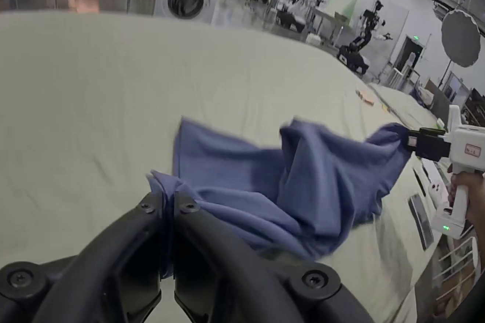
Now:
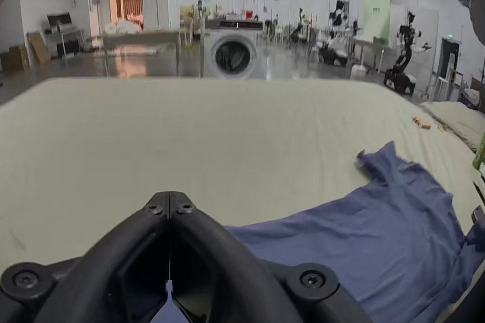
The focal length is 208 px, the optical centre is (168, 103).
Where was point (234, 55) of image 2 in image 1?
[187, 0]
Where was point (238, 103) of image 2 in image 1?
[175, 41]
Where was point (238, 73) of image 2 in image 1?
[190, 18]
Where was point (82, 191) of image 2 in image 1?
[6, 118]
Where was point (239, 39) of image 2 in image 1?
out of view
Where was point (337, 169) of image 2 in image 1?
[264, 116]
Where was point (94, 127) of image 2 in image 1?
[26, 57]
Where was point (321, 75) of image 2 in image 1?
[275, 35]
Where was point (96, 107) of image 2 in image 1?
[32, 38]
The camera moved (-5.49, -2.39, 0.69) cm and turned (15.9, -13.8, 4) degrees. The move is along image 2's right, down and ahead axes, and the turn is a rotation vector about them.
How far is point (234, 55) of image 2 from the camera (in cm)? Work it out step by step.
Match in image 1: (187, 0)
Lens distortion: too large to triangulate
Depth ≈ 221.3 cm
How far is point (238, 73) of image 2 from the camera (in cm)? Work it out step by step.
Match in image 1: (190, 18)
Lens distortion: too large to triangulate
Depth ≈ 203.7 cm
